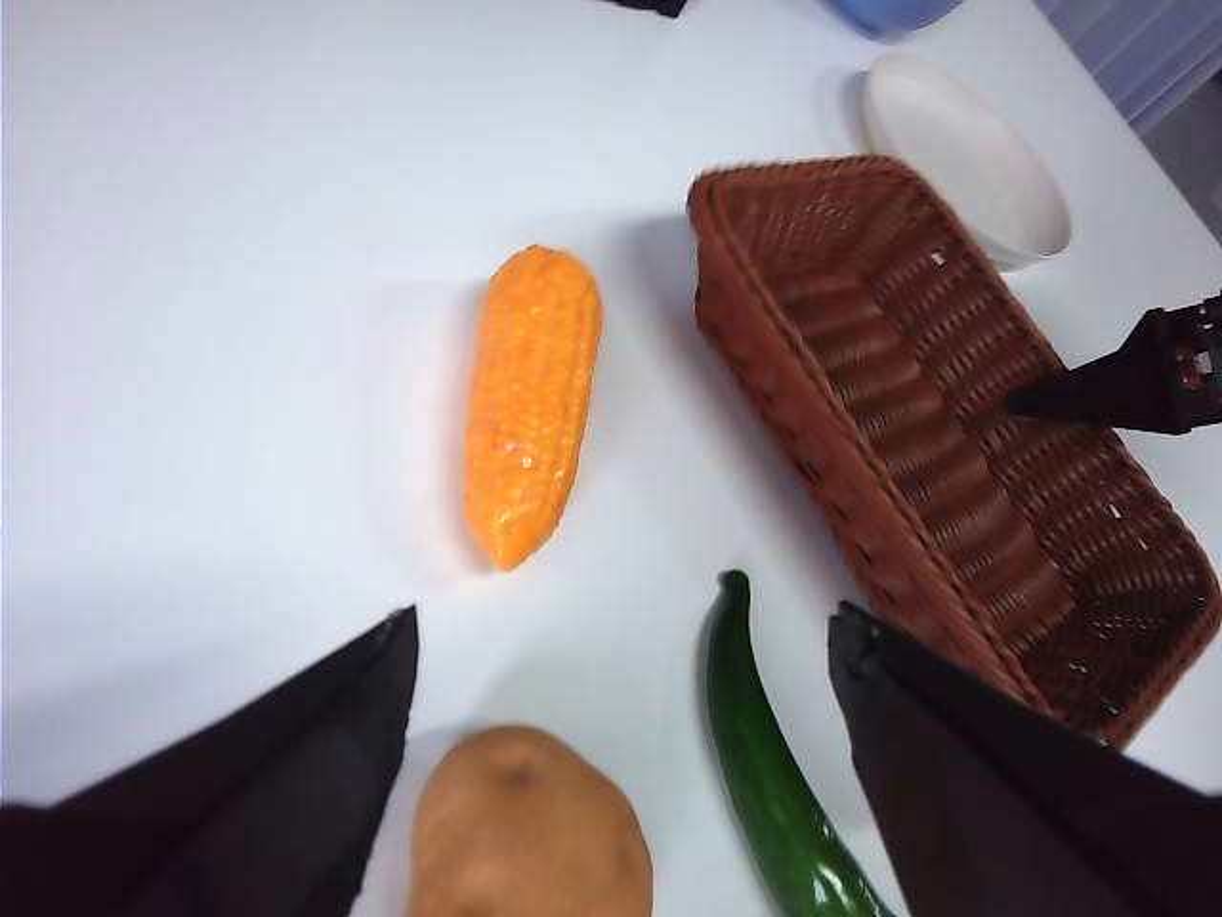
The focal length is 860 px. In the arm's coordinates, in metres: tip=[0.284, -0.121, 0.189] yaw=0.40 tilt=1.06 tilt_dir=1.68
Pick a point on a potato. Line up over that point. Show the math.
Potato: at (531, 831)
Spot straight below the gripper: (410, 820)
Gap right in the image ~ 0.025 m
Gap up in the image ~ -0.005 m
Image right, in the arm's axes = (cos(yaw), sin(yaw)) = (cos(0.40), sin(0.40)) = (0.921, 0.389)
Image up, in the arm's axes = (-sin(yaw), cos(yaw)) = (-0.389, 0.921)
Move = gap right * image right + gap up * image up = 0.025 * (0.921, 0.389) + (-0.005) * (-0.389, 0.921) = (0.025, 0.005) m
New position = tip + move = (0.284, -0.121) + (0.025, 0.005) = (0.309, -0.116) m
Distance to move = sqrt(0.025**2 + 0.005**2) = 0.025 m
Lined up before the move (within 0.02 m)? 0.025 >= 0.02, so no
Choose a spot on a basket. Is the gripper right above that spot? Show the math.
Basket: at (898, 440)
Spot straight below the gripper: (410, 820)
Gap right in the image ~ 0.223 m
Gap up in the image ~ 0.209 m
Image right, in the arm's axes = (cos(yaw), sin(yaw)) = (cos(0.40), sin(0.40)) = (0.921, 0.389)
Image up, in the arm's axes = (-sin(yaw), cos(yaw)) = (-0.389, 0.921)
Move = gap right * image right + gap up * image up = 0.223 * (0.921, 0.389) + 0.209 * (-0.389, 0.921) = (0.124, 0.279) m
New position = tip + move = (0.284, -0.121) + (0.124, 0.279) = (0.408, 0.158) m
Distance to move = sqrt(0.124**2 + 0.279**2) = 0.305 m
Lined up (within 0.02 m)? 0.305 >= 0.02, so no
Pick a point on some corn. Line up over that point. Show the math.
Corn: at (531, 402)
Spot straight below the gripper: (410, 820)
Gap right in the image ~ 0.021 m
Gap up in the image ~ 0.140 m
Image right, in the arm's axes = (cos(yaw), sin(yaw)) = (cos(0.40), sin(0.40)) = (0.921, 0.389)
Image up, in the arm's axes = (-sin(yaw), cos(yaw)) = (-0.389, 0.921)
Move = gap right * image right + gap up * image up = 0.021 * (0.921, 0.389) + 0.140 * (-0.389, 0.921) = (-0.035, 0.137) m
New position = tip + move = (0.284, -0.121) + (-0.035, 0.137) = (0.249, 0.016) m
Distance to move = sqrt((-0.035)**2 + 0.137**2) = 0.141 m
Lined up before the move (within 0.02 m)? 0.141 >= 0.02, so no
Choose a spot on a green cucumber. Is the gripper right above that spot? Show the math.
Green cucumber: at (774, 784)
Spot straight below the gripper: (410, 820)
Gap right in the image ~ 0.126 m
Gap up in the image ~ 0.029 m
Image right, in the arm's axes = (cos(yaw), sin(yaw)) = (cos(0.40), sin(0.40)) = (0.921, 0.389)
Image up, in the arm's axes = (-sin(yaw), cos(yaw)) = (-0.389, 0.921)
Move = gap right * image right + gap up * image up = 0.126 * (0.921, 0.389) + 0.029 * (-0.389, 0.921) = (0.105, 0.076) m
New position = tip + move = (0.284, -0.121) + (0.105, 0.076) = (0.389, -0.045) m
Distance to move = sqrt(0.105**2 + 0.076**2) = 0.130 m
Lined up (within 0.02 m)? 0.130 >= 0.02, so no
